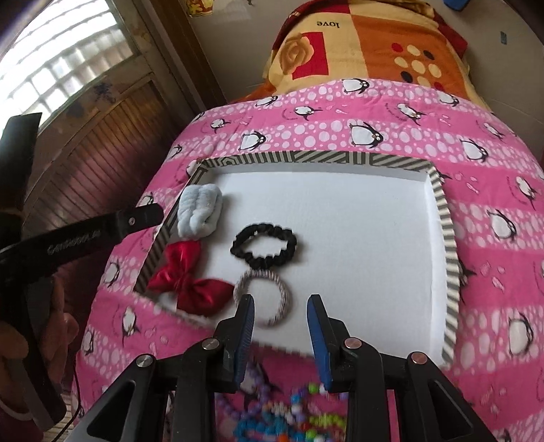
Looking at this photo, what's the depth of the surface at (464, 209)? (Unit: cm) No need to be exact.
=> About 20 cm.
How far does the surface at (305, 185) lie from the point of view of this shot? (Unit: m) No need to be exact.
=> It's roughly 0.28 m from the lens.
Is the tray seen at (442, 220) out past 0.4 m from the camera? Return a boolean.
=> false
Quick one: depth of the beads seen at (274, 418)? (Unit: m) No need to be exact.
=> 0.13 m from the camera.
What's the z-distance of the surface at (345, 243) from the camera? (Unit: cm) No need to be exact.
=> Maybe 22 cm.
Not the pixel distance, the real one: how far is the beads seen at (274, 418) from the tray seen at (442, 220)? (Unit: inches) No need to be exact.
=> Around 10 in, point to point.
